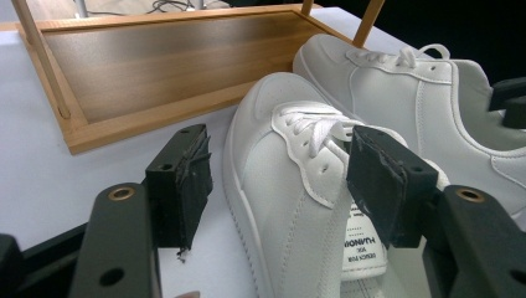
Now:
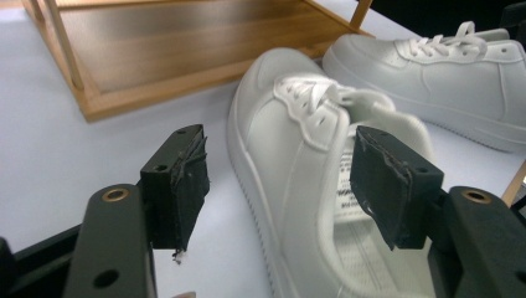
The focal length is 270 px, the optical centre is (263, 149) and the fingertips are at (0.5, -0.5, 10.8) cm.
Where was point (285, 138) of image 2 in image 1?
[284, 180]
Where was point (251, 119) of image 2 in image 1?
[247, 154]
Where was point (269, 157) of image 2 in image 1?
[266, 199]
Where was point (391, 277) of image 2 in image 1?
out of view
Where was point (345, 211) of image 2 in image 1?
[353, 267]
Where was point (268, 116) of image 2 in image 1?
[265, 151]
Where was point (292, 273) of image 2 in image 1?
out of view
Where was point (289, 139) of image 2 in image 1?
[288, 182]
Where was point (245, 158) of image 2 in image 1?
[240, 197]
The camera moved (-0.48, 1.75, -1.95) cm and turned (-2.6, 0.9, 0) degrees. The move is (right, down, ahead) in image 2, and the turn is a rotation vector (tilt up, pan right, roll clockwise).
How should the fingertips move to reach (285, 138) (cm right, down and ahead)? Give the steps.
In image 1: (284, 180)
Lens distortion: small
With the camera's turn undone = (284, 180) rotated by (2.6, -0.9, 0) degrees = (280, 168)
Disparity in y = 168 - 138 = 30 px
Pixels from centre = 168 - 149 = 19 px
Depth = (focal length * move down - pixels from centre * move ahead) / disparity = (270 * 1.75 - 19 * (-1.95)) / 30 = (472.5 - (-37.05)) / 30 = 509.55 / 30 = 17.0 cm
Right of the camera = (x - centre x) * depth / focal length = (285 - 263) * 17.0 / 270 = 1.4 cm
Down from the camera = (y - centre y) * depth / focal length = (138 - 149) * 17.0 / 270 = -0.7 cm
Offset = (right, down, depth) - fingertips = (1.4, -0.7, 17.0) - (0.5, -0.5, 10.8) = (0.9, -0.2, 6.2) cm
Would closing now pinch that exact spot? no
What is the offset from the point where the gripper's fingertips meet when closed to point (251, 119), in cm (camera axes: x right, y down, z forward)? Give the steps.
In image 1: (247, 154)
Lens distortion: small
With the camera's turn undone = (247, 154) rotated by (2.6, -0.9, 0) degrees = (243, 142)
Disparity in y = 142 - 119 = 23 px
Pixels from centre = 142 - 149 = -7 px
Depth = (focal length * move down - pixels from centre * move ahead) / disparity = (270 * 1.75 - (-7) * (-1.95)) / 23 = (472.5 - 13.65) / 23 = 458.85 / 23 = 19.9 cm
Right of the camera = (x - centre x) * depth / focal length = (251 - 263) * 19.9 / 270 = -0.9 cm
Down from the camera = (y - centre y) * depth / focal length = (119 - 149) * 19.9 / 270 = -2.2 cm
Offset = (right, down, depth) - fingertips = (-0.9, -2.2, 19.9) - (0.5, -0.5, 10.8) = (-1.4, -1.7, 9.1) cm
Would closing now pinch that exact spot? no
